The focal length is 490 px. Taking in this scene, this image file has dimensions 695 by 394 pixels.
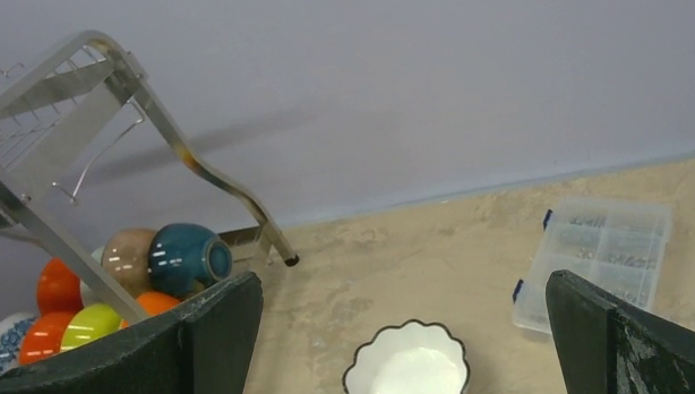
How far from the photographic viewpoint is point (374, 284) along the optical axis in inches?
26.92

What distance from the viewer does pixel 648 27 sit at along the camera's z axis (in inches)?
22.72

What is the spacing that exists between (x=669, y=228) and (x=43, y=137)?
0.629m

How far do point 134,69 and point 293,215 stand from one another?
403 mm

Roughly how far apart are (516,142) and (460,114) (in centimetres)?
9.6

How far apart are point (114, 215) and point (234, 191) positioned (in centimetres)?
41.4

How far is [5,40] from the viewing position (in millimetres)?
773

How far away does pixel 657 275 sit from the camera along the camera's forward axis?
479mm

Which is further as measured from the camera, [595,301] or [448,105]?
[448,105]

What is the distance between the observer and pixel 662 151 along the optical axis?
67.2cm

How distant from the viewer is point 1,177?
385mm

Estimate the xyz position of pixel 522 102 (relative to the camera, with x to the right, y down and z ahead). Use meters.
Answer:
(0.245, -0.133, 0.673)

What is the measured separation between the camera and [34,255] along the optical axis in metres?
0.961

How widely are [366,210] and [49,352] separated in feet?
1.562

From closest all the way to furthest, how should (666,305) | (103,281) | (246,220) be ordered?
(103,281) < (666,305) < (246,220)

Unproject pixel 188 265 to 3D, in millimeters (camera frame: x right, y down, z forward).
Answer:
(-205, 90, 665)

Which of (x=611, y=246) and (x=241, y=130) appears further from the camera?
(x=241, y=130)

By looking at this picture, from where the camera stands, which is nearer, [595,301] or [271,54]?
[595,301]

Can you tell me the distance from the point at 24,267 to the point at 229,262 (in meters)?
0.458

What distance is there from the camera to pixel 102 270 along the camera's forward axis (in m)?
0.445

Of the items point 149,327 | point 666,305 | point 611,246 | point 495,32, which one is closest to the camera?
point 149,327

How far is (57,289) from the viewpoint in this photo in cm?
75.4

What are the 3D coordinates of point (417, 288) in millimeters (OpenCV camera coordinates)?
(94, 122, 649)
